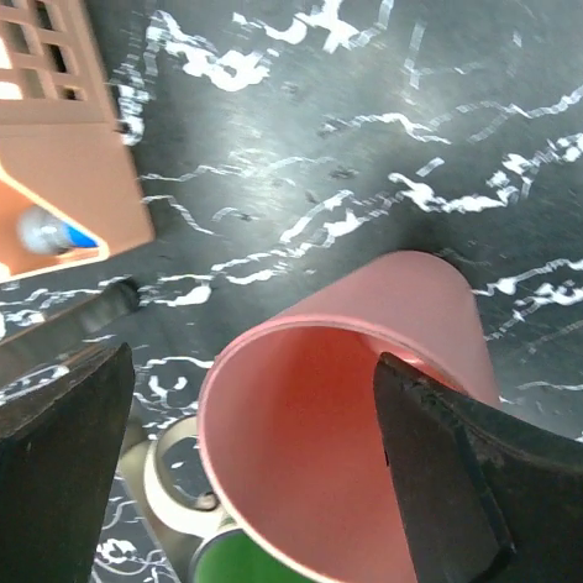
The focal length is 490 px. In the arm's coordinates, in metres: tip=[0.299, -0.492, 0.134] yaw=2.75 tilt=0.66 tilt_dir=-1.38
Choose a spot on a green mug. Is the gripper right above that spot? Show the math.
Green mug: at (225, 562)
Going straight down, the gripper lands at: (250, 361)
Gap right in the picture ≈ -0.021 m
Gap up in the picture ≈ -0.111 m
Picture right, in the arm's axes = (cos(yaw), sin(yaw)) = (cos(2.75), sin(2.75)) = (-0.924, 0.382)
Picture up, in the arm's axes = (-sin(yaw), cos(yaw)) = (-0.382, -0.924)
Move = gap right × picture right + gap up × picture up = -0.021 × (-0.924, 0.382) + (-0.111) × (-0.382, -0.924) = (0.062, 0.095) m
Target = tip + move = (0.299, -0.492) + (0.062, 0.095) = (0.361, -0.397) m
Distance to move = √(0.062² + 0.095²) = 0.113 m
Lined up (within 0.02 m)? 0.113 ≥ 0.02, so no
